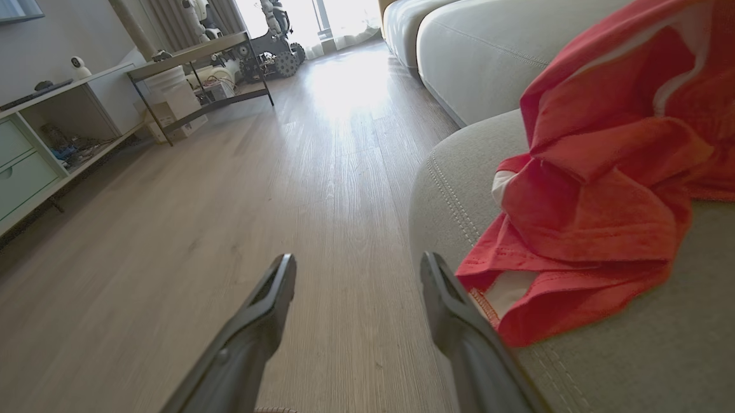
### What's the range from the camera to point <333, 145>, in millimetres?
Around 1312 mm

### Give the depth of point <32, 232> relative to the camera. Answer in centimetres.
Around 143.1 cm

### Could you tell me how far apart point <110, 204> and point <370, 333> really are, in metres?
Around 1.506 m

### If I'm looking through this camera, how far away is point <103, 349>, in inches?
Around 27.5 in

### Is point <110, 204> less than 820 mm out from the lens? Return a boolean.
False

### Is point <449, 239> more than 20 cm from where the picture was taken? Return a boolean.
True

